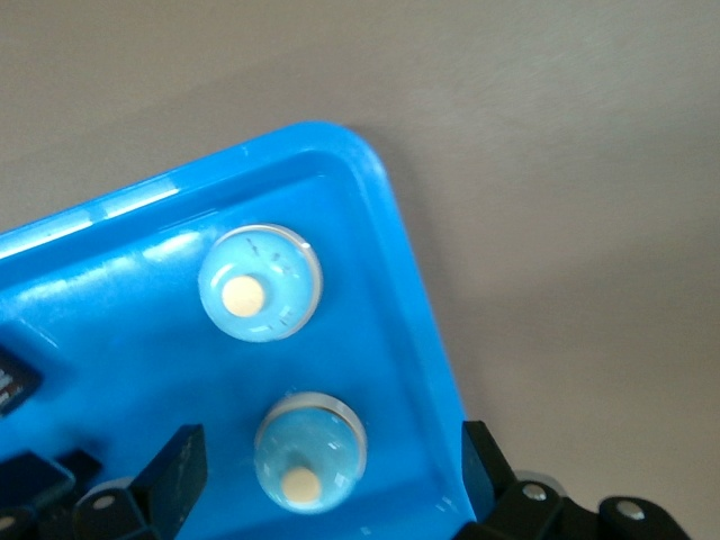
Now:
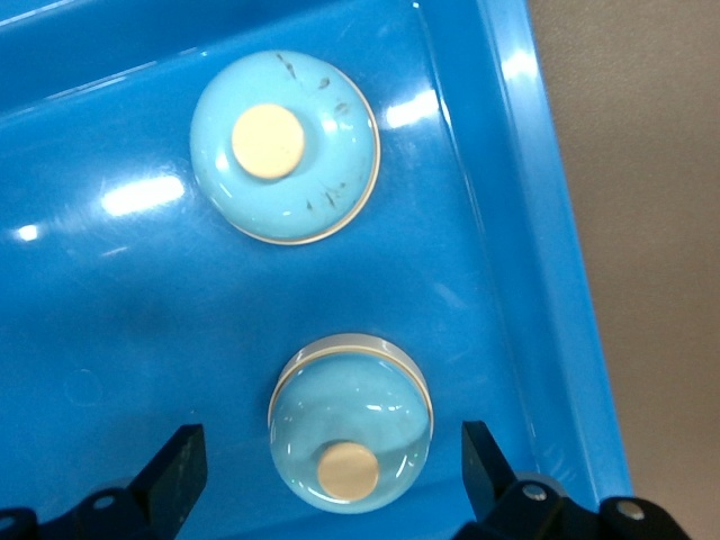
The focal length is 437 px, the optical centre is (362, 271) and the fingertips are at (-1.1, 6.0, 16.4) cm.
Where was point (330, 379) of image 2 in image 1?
[291, 425]
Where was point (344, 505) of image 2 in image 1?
[300, 508]
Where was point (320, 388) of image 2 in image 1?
[285, 431]
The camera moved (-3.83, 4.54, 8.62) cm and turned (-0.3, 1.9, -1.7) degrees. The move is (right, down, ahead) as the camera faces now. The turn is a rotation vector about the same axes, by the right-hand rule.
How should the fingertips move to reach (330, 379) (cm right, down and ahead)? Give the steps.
Match in image 1: (291, 425)
Lens distortion: small
Without the rotation = (291, 425) rotated by (0.3, -1.9, 1.7) degrees = (272, 421)
Disparity in x = 272 - 330 = -58 px
Pixels from centre = 272 - 362 = -90 px
Depth = (focal length · move right - pixels from centre · move ahead) / disparity = (437 · (-3.83) - (-90) · 8.62) / (-58) = (-1673.71 - (-775.8)) / (-58) = -897.91 / (-58) = 15.5 cm
Right of the camera = (x - centre x) · depth / focal length = (330 - 362) · 15.5 / 437 = -1.1 cm
Down from the camera = (y - centre y) · depth / focal length = (379 - 271) · 15.5 / 437 = 3.8 cm
From the fingertips = (right, down, depth) - fingertips = (-1.1, 3.8, 15.5) - (-1.1, 6.0, 16.4) = (0.0, -2.2, -0.9) cm
Between the fingers? no
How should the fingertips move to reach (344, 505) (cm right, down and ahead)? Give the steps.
Match in image 1: (300, 508)
Lens distortion: small
Without the rotation = (300, 508) rotated by (0.3, -1.9, 1.7) degrees = (278, 504)
Disparity in x = 278 - 344 = -66 px
Pixels from centre = 278 - 362 = -84 px
Depth = (focal length · move right - pixels from centre · move ahead) / disparity = (437 · (-3.83) - (-84) · 8.62) / (-66) = (-1673.71 - (-724.08)) / (-66) = -949.63 / (-66) = 14.4 cm
Right of the camera = (x - centre x) · depth / focal length = (344 - 362) · 14.4 / 437 = -0.6 cm
Down from the camera = (y - centre y) · depth / focal length = (505 - 271) · 14.4 / 437 = 7.7 cm
From the fingertips = (right, down, depth) - fingertips = (-0.6, 7.7, 14.4) - (-1.1, 6.0, 16.4) = (0.5, 1.7, -2.0) cm
Between the fingers? maybe
